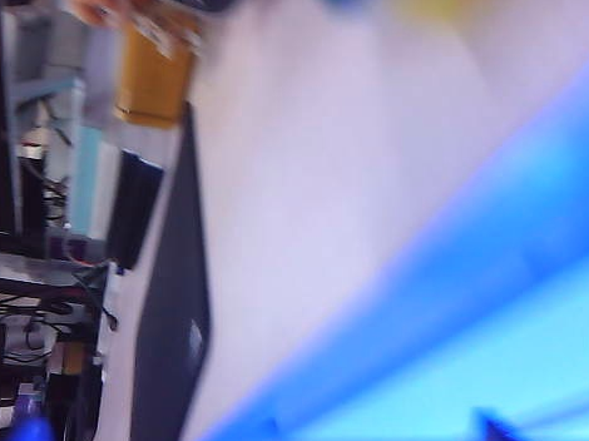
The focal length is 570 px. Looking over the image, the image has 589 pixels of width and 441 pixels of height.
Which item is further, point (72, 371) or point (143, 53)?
point (72, 371)

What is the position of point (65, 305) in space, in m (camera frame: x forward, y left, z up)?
(1.366, 0.535, -0.197)

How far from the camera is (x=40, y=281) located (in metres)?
1.374

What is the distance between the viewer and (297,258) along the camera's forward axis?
190 mm

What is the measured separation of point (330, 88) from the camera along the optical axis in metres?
0.180

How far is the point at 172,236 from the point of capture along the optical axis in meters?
0.475

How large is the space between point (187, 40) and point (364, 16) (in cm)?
25.3

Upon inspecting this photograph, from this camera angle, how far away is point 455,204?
110 mm

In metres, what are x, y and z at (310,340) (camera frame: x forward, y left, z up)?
(0.174, -0.005, -0.036)

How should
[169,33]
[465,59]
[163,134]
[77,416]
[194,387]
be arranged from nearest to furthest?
[465,59], [194,387], [169,33], [163,134], [77,416]

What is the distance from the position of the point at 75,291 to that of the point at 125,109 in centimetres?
88.9

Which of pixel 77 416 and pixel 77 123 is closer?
pixel 77 123

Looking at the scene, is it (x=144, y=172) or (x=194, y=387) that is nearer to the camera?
(x=194, y=387)

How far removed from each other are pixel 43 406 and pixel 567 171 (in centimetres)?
172.0

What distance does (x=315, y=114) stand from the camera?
0.190 meters

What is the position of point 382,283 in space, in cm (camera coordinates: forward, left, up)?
(13.6, -2.1, -1.5)

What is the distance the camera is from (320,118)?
0.186 meters

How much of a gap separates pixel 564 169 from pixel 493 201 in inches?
0.55

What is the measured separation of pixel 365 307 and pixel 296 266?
0.049 m

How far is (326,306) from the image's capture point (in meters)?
0.164

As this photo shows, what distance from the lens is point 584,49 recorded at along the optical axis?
0.269 ft

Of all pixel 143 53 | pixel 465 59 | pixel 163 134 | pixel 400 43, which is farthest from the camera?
pixel 163 134

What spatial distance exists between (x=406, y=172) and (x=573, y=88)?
0.157 feet
